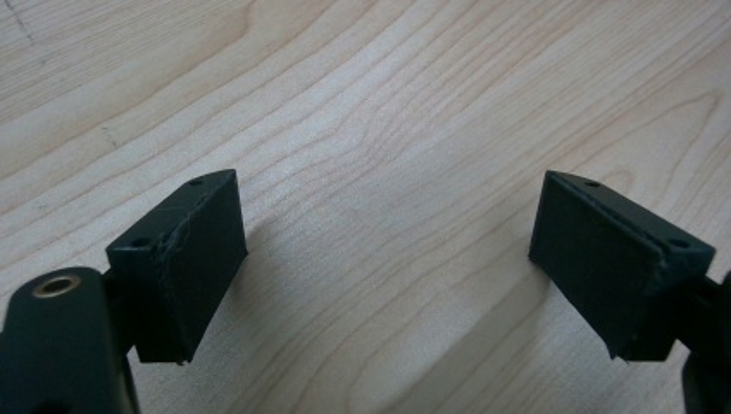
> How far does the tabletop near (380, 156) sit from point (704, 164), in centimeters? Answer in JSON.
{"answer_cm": 10.6}
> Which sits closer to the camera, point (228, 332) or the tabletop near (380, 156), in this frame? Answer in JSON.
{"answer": "point (228, 332)"}
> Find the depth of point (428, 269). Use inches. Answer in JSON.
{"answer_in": 4.2}
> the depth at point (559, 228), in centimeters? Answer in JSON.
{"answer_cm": 8.4}
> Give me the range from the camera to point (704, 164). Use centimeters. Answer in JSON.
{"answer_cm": 12.1}
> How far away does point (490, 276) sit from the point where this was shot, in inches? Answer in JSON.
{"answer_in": 4.2}
